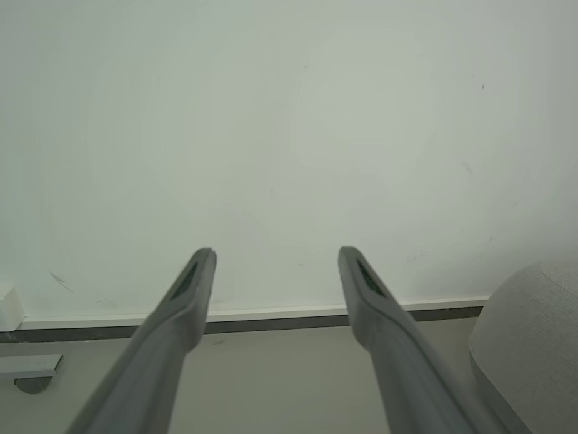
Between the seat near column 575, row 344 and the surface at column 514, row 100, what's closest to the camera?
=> seat near column 575, row 344
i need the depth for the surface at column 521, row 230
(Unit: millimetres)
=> 785
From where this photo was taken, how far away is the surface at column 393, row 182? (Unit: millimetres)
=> 669
